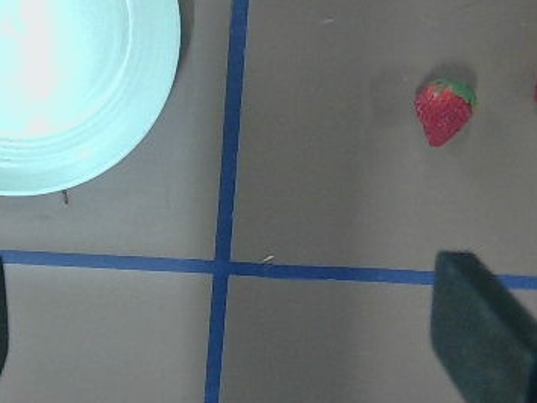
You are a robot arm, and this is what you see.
- How far ahead of your fingertips is the plump red strawberry at pixel [446, 100], counting only the way the gripper faces?
Options: 241 millimetres | 154 millimetres
- 241 millimetres
